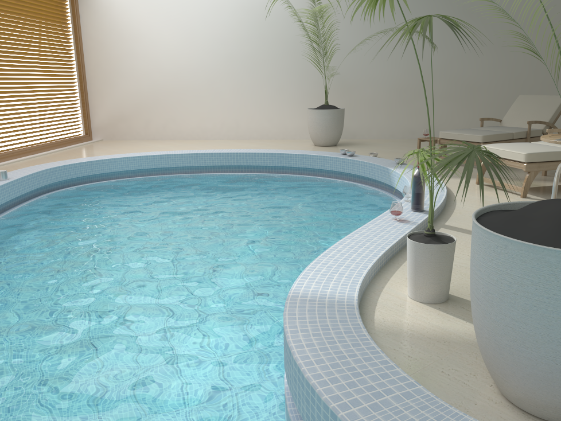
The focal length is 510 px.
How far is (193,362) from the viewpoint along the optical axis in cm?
259

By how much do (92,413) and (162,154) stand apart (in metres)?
5.86

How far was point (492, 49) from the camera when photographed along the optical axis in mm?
9232

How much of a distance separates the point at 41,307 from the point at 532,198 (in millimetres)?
4323

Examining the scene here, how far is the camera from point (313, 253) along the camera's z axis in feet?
13.8

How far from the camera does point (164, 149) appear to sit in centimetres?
881

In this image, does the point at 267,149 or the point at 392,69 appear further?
the point at 392,69

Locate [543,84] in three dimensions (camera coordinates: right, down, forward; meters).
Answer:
(4.78, -2.29, 9.28)

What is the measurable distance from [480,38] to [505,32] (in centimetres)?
43

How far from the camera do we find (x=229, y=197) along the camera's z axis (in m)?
6.30

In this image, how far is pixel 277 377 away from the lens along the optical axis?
2448 mm

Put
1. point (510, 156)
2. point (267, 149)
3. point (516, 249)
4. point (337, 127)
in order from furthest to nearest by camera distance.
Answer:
point (337, 127) → point (267, 149) → point (510, 156) → point (516, 249)

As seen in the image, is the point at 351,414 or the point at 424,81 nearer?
the point at 351,414

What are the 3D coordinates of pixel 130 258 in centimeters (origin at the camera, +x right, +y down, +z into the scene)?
(-122, 39, 415)

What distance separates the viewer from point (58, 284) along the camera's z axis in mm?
3618

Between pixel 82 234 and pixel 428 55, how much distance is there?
7174 millimetres

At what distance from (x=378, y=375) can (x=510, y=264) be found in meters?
0.62

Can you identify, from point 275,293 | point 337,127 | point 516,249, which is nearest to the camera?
point 516,249

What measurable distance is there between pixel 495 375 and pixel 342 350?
22.1 inches

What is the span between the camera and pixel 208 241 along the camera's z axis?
4.56m

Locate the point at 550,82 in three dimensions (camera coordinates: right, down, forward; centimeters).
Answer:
(490, -232, 926)

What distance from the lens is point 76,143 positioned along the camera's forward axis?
9857mm

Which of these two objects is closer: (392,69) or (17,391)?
(17,391)
